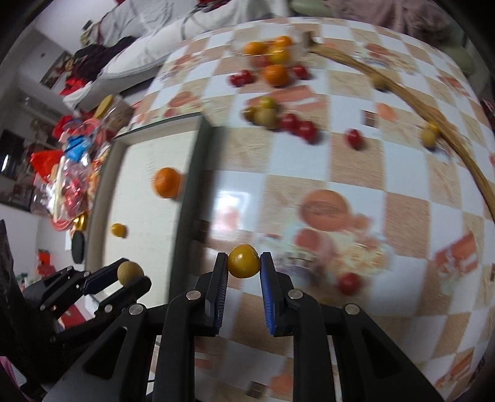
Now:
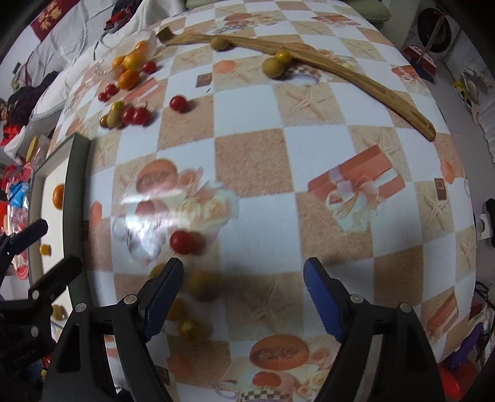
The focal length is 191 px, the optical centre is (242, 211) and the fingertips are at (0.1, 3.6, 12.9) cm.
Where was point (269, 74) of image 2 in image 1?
[425, 143]
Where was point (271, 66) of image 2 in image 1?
[430, 138]
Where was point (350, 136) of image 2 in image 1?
[462, 221]
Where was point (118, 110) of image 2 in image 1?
[273, 108]
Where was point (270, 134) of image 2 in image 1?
[421, 205]
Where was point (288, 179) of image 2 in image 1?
[425, 248]
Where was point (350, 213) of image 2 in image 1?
[448, 281]
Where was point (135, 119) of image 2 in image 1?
[303, 132]
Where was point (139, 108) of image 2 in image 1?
[305, 120]
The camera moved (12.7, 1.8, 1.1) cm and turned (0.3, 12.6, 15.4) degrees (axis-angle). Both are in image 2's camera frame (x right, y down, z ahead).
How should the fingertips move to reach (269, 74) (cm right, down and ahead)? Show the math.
Same point in image 1: (425, 143)
Lens distortion: too large to triangulate
Depth by eye ≈ 16.7 cm
Right of the camera ≈ 2.9 cm
Down from the camera ≈ -14.9 cm
From the fingertips = (right, down, depth) − fingertips = (2.9, -14.9, 16.7) − (0.1, 3.6, 12.9) = (2.8, -18.5, 3.8) cm
Between the fingers? no
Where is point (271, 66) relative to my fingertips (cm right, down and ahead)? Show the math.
Same point in image 1: (430, 138)
Lens distortion: too large to triangulate
Depth by eye ≈ 15.8 cm
Right of the camera ≈ 3.1 cm
Down from the camera ≈ -15.4 cm
From the fingertips = (right, down, depth) − fingertips = (3.1, -15.4, 15.8) − (0.1, 3.6, 12.9) = (3.0, -19.0, 2.9) cm
Between the fingers? no
